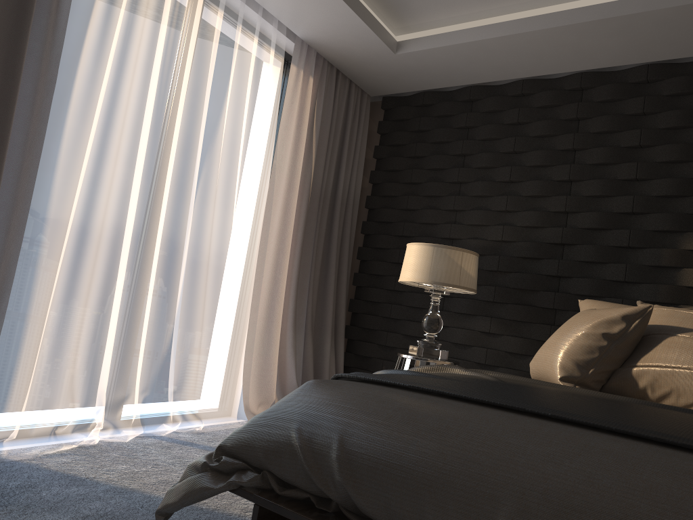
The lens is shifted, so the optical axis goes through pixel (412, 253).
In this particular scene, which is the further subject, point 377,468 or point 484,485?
point 377,468

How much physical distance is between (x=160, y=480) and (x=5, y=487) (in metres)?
0.54

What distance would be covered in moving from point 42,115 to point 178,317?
1192 millimetres

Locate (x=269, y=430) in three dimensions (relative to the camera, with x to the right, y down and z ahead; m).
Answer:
(-0.41, 0.51, 1.71)

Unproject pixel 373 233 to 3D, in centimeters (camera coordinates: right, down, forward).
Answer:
(-29, -15, 449)

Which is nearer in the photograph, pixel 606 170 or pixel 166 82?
pixel 166 82

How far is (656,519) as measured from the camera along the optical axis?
1.13 m

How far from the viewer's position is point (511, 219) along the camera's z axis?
3876mm

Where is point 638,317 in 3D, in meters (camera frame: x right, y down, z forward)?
(0.87, 0.25, 2.30)

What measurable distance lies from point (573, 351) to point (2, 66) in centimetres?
243

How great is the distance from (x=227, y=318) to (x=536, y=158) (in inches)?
85.3

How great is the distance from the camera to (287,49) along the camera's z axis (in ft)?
13.4

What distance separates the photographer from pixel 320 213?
4179 mm

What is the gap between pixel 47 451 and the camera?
8.33ft

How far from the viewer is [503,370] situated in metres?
3.69

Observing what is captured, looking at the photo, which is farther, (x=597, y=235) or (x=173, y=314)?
(x=597, y=235)

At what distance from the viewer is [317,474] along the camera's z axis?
155 cm

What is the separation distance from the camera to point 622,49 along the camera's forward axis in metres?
3.40

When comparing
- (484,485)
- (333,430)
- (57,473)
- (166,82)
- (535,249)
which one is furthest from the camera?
(535,249)

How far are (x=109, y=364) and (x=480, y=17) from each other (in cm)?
282

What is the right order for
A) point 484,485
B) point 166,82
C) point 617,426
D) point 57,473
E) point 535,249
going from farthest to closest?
point 535,249, point 166,82, point 57,473, point 617,426, point 484,485

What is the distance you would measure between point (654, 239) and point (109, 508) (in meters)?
2.88

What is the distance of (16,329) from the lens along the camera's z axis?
2.45 metres
